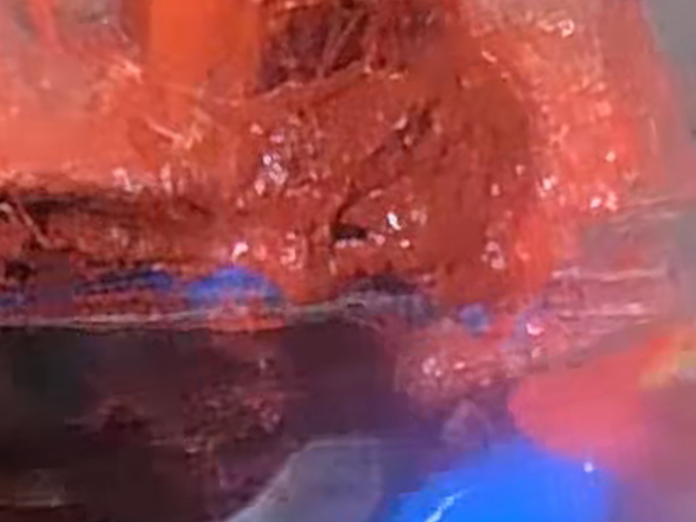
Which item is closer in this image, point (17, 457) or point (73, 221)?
point (73, 221)

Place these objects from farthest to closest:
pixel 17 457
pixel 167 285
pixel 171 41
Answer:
pixel 17 457
pixel 167 285
pixel 171 41

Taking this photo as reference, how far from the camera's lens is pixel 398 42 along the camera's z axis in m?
0.438

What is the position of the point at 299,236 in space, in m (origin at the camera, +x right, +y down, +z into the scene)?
(-0.018, -0.009, 0.468)

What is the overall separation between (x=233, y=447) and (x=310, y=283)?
245 millimetres

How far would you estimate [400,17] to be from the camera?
1.383ft

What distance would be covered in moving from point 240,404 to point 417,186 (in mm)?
288

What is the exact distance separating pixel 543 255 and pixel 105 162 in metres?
0.168

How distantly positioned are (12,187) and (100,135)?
0.037 metres

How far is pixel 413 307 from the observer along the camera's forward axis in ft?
1.731

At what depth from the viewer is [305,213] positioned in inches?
17.75

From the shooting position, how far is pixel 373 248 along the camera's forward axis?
468mm

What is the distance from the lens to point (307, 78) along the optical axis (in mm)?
446

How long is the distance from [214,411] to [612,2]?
319 mm

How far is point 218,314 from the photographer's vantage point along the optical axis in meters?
0.520

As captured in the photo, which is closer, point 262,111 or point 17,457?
point 262,111

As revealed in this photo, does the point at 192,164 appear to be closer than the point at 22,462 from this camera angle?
Yes

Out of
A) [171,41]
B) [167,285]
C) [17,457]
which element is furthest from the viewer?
[17,457]

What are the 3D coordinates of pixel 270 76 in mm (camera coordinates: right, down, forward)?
(-28, -67, 446)

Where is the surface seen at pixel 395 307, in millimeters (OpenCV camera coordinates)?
(20, 19, 530)

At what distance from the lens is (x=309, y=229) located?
0.458m

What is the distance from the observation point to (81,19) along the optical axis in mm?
484

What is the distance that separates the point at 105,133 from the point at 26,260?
0.181ft
